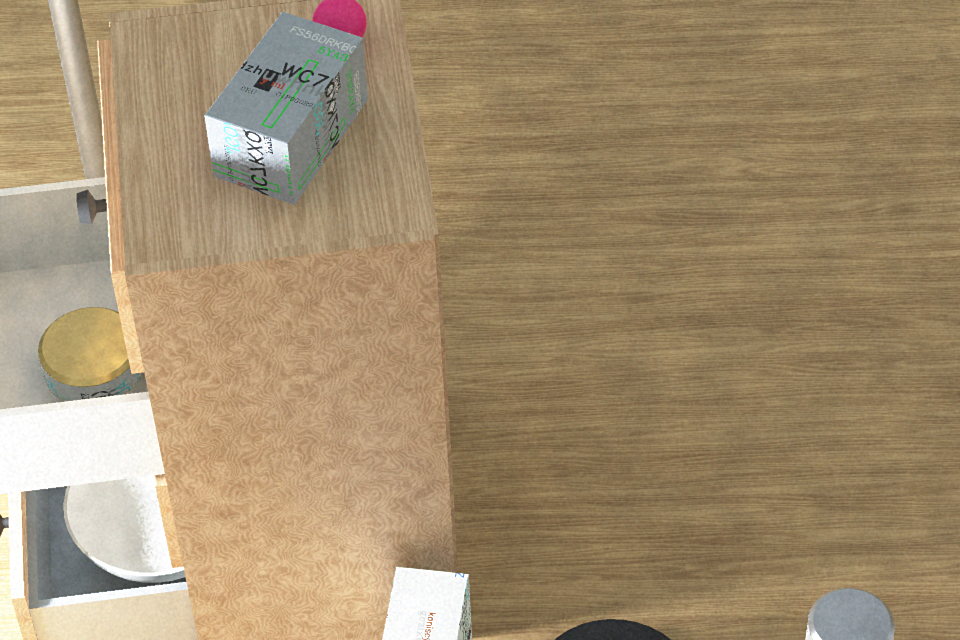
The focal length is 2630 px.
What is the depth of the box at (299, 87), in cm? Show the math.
Actual span ≈ 14.2 cm
Edges: (233, 183), (340, 30)
Span in pixels = √((340 − 233)² + (183 − 30)²) = 187 px
Distance = focal length × actual span ÷ span in pixels = 2630 × 14.2 ÷ 187 = 199.7 cm
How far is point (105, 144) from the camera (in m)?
2.037
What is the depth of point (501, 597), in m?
2.404
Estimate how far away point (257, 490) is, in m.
2.160
